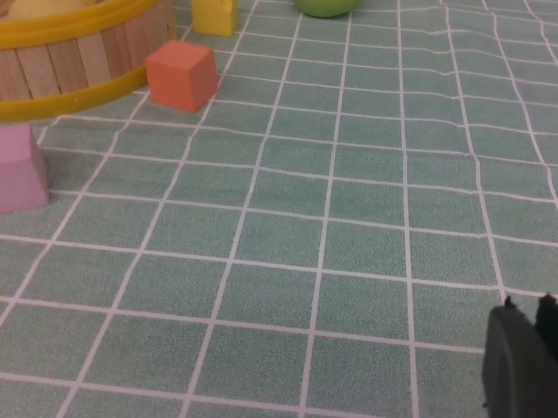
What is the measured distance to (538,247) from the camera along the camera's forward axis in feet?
0.92

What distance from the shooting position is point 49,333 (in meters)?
0.26

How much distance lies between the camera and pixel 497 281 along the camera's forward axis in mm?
263

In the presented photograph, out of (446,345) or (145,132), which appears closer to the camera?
(446,345)

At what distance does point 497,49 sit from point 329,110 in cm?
19.4

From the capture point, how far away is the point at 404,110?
1.262 ft

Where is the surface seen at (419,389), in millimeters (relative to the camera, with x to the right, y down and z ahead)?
(60, 77, 220)

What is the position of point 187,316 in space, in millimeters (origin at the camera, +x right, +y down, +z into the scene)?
(-44, 52, 257)

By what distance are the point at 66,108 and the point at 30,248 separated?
132 millimetres

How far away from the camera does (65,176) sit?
34.4cm

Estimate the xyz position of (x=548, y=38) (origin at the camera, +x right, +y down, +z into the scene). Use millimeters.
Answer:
(256, -162, 487)

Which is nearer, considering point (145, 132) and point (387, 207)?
point (387, 207)

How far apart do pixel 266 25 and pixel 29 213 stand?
0.30 meters

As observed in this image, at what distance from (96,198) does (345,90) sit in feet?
0.65

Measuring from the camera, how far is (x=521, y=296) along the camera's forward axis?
25.5 cm

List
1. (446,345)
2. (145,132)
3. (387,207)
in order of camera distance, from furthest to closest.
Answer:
1. (145,132)
2. (387,207)
3. (446,345)

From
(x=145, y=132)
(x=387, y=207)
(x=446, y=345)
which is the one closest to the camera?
(x=446, y=345)

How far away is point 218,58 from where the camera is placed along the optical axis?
466 mm

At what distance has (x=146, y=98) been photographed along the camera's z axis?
411 mm

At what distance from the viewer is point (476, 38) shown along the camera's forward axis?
0.48 metres

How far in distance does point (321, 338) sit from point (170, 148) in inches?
7.40

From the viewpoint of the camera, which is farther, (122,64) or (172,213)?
(122,64)

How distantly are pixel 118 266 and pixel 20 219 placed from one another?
0.240 feet
